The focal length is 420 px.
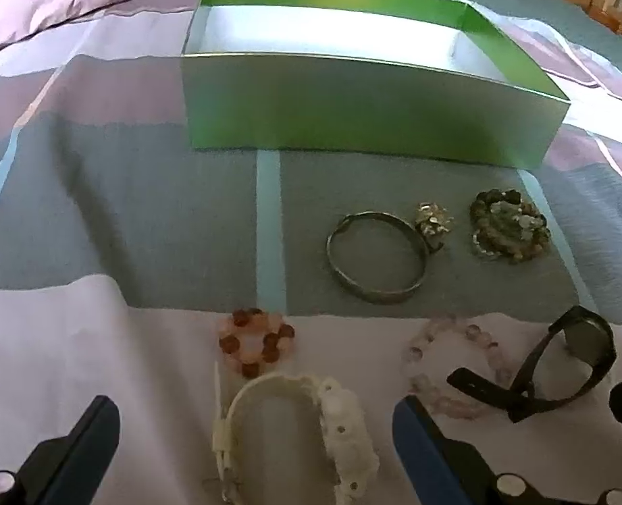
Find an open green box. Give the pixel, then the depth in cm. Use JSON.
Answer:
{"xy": [363, 111], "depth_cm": 25.3}

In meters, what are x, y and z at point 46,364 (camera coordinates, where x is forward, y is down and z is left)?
(0.160, 0.051, 0.123)

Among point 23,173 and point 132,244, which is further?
point 23,173

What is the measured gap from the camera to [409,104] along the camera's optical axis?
0.251 meters

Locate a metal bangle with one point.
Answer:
[376, 258]

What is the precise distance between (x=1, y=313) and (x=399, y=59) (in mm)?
425

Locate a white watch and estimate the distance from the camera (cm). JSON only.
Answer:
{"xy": [288, 456], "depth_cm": 15.6}

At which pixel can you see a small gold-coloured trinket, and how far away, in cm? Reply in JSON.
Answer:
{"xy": [431, 219], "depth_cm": 23.6}

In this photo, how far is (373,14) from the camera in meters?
0.378

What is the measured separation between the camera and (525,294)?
0.227 meters

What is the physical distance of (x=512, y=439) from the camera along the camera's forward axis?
0.170 meters

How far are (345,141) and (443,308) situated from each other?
12.8cm

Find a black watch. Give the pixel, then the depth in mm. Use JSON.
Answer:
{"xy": [558, 364], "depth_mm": 200}

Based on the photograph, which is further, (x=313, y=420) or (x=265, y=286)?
(x=265, y=286)

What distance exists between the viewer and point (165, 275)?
202mm

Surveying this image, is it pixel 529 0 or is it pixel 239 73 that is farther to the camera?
pixel 529 0

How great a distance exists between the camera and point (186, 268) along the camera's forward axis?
20.6 centimetres

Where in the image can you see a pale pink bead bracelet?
(450, 364)

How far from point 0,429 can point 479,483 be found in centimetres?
18.9

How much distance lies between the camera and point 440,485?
0.081 metres

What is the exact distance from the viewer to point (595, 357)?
194mm

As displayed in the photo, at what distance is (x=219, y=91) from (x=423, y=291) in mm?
164

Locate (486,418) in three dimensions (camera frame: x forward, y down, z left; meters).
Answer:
(0.177, 0.077, -0.087)
